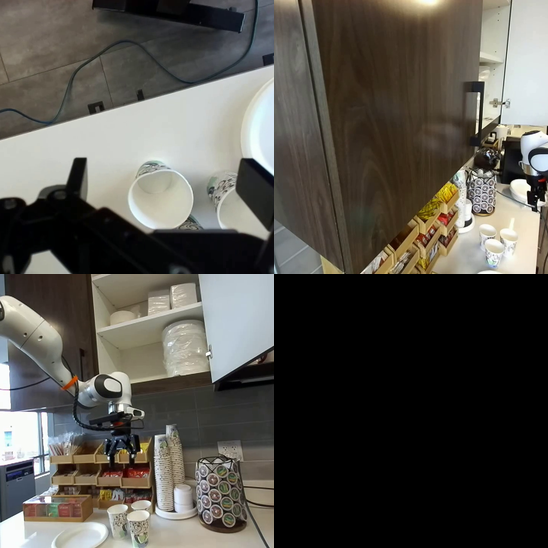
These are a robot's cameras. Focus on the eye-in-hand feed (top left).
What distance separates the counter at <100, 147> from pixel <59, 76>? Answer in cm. 93.3 cm.
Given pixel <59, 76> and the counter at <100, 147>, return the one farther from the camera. Pixel <59, 76>.
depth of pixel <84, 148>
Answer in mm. 488 mm.
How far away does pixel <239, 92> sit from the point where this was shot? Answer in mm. 478 mm.
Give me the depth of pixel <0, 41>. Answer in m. 1.286 m.
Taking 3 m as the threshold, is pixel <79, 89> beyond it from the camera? No.
